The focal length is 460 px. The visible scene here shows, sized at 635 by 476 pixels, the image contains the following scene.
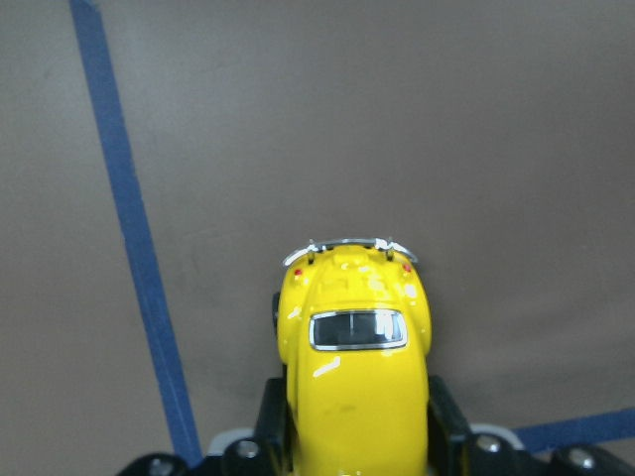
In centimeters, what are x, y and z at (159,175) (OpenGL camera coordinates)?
(-5.7, 2.1, -15.9)

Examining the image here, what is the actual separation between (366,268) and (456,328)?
0.043 metres

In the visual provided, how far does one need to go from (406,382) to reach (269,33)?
0.118 metres

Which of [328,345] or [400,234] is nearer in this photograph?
[328,345]

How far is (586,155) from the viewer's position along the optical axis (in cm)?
14.8

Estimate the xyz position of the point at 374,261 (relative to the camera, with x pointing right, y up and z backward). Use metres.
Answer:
(0.016, -0.008, -0.140)

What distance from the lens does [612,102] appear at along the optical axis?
14.7 centimetres

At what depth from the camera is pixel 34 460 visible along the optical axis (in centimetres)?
17.1

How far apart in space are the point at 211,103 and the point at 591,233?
0.134 meters

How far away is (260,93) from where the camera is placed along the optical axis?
0.155 meters

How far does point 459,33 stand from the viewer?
0.487 feet

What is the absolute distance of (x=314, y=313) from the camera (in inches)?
5.17

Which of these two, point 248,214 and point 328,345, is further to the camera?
point 248,214

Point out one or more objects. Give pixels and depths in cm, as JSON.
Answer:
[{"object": "yellow beetle car", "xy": [352, 396], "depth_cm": 12.3}]

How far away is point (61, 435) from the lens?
17.0 centimetres

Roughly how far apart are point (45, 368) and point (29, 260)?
4.0 centimetres

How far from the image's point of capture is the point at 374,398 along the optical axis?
0.123 meters

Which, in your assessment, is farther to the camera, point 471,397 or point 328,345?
point 471,397
